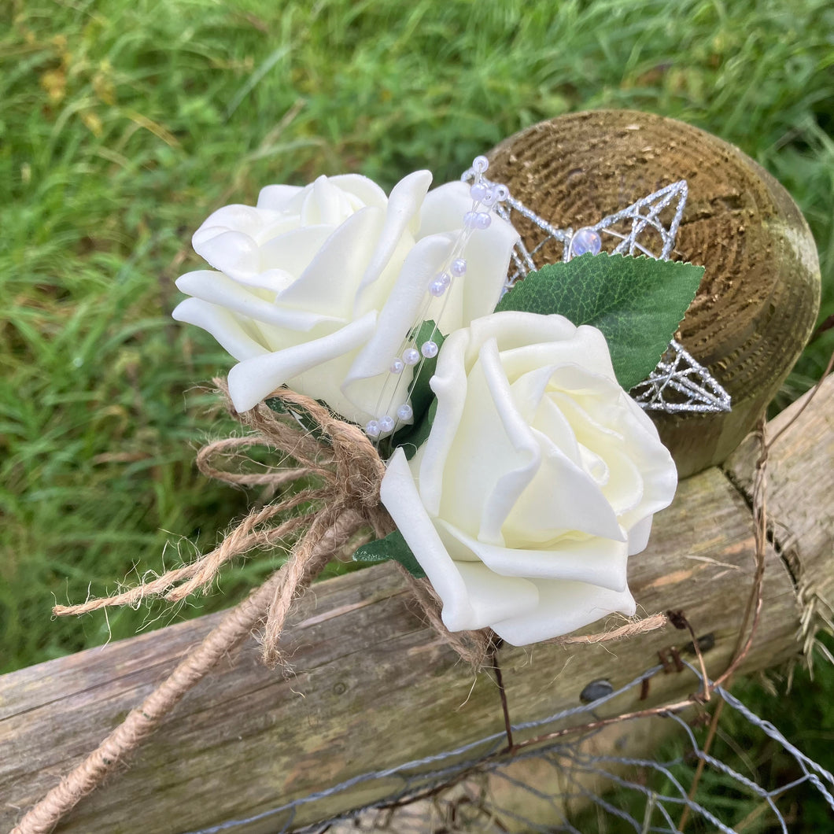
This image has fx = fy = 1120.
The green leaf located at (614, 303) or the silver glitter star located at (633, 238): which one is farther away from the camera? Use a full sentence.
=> Ranking the green leaf located at (614, 303) and the silver glitter star located at (633, 238) by depth, the farther comes out as the silver glitter star.
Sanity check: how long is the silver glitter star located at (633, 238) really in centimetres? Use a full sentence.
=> Measured along its longest side, the silver glitter star located at (633, 238) is about 8.8 cm.
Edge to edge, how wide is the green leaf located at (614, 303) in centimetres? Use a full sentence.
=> Side to side, the width of the green leaf located at (614, 303) is about 3.6 cm.
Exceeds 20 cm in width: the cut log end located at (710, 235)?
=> no
